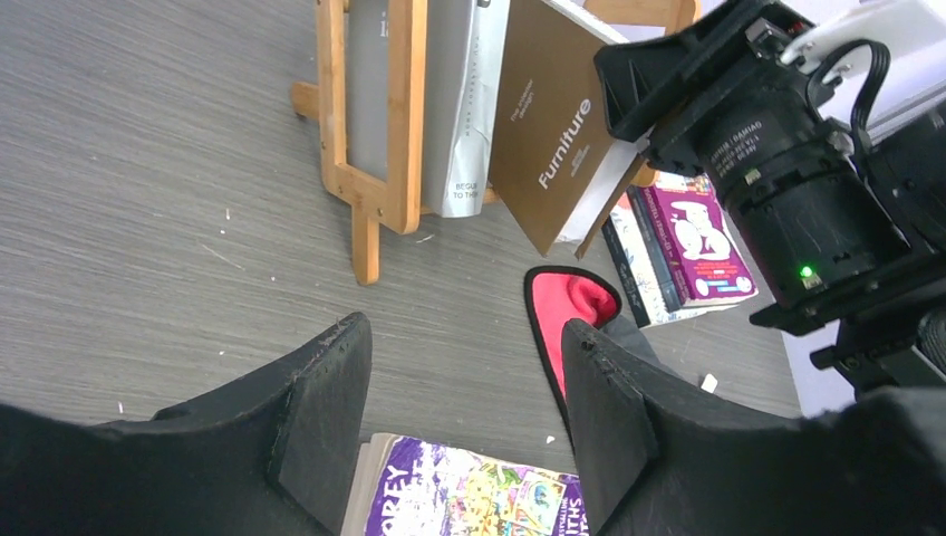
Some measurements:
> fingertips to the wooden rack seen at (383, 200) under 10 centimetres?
no
